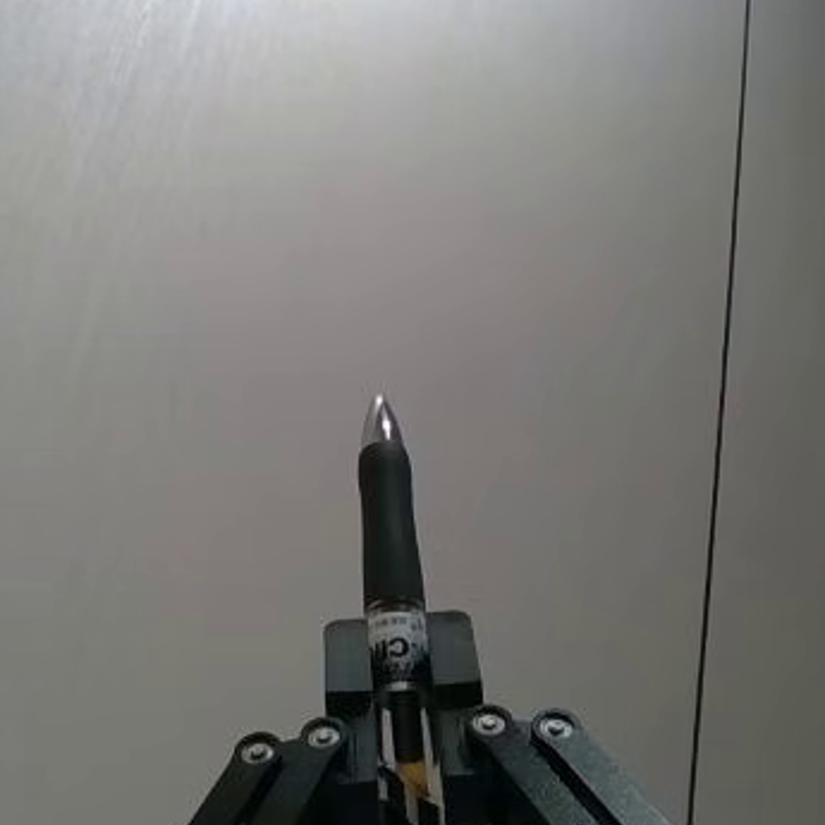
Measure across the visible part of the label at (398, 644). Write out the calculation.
Physical size ≈ 1.2 cm
Opposite edges: (395, 611), (402, 685)
Size in pixels = sqrt((402 - 395)^2 + (685 - 611)^2) = 74 px
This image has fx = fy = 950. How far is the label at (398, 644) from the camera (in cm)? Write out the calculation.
Distance = focal length * physical size / size in pixels = 950 * 1.2 / 74 = 15.4 cm
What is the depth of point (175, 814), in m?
0.382
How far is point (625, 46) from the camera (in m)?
0.664
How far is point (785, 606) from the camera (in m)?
0.609
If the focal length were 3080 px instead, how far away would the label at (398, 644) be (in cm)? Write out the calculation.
Distance = focal length * physical size / size in pixels = 3080 * 1.2 / 74 = 49.9 cm
